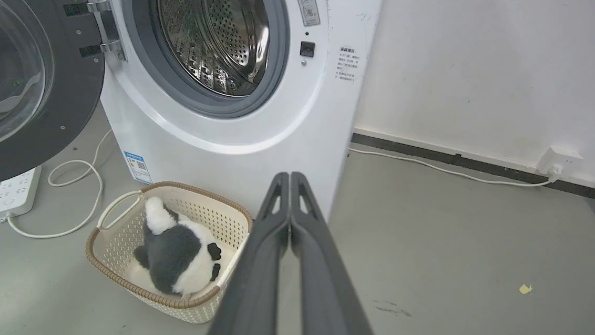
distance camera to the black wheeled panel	can't see any black wheeled panel
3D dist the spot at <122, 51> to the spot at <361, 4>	49.5 cm
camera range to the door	34.3 cm
